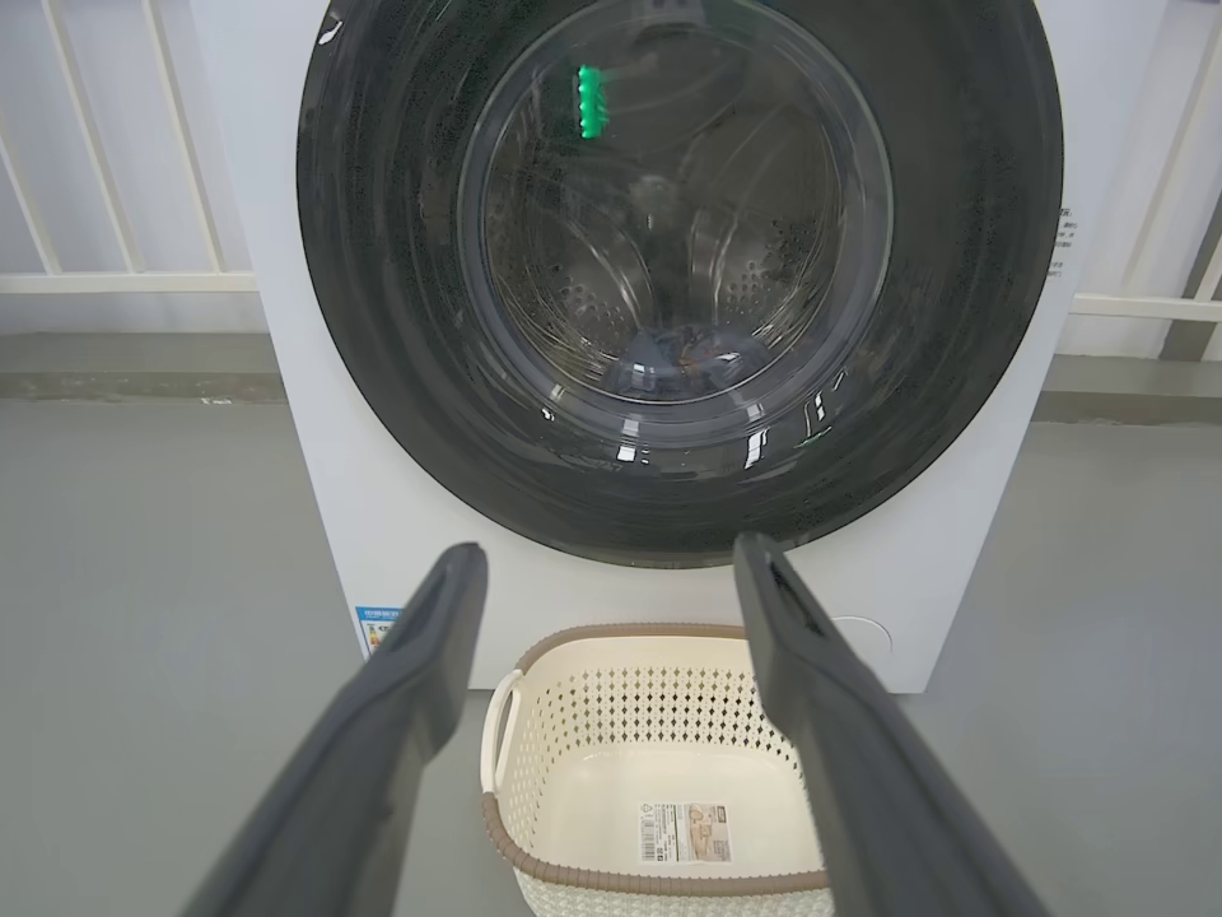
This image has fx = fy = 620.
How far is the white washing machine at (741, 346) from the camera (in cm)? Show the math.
Real size: about 56.5 cm
Edge pixels: (275, 346), (1052, 346)
Size in pixels = 1052 - 275 = 777 px
Depth = focal length * real size / size in pixels = 620 * 56.5 / 777 = 45.1 cm
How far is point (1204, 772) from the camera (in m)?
0.561
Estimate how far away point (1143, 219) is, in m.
1.215
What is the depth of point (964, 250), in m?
0.379
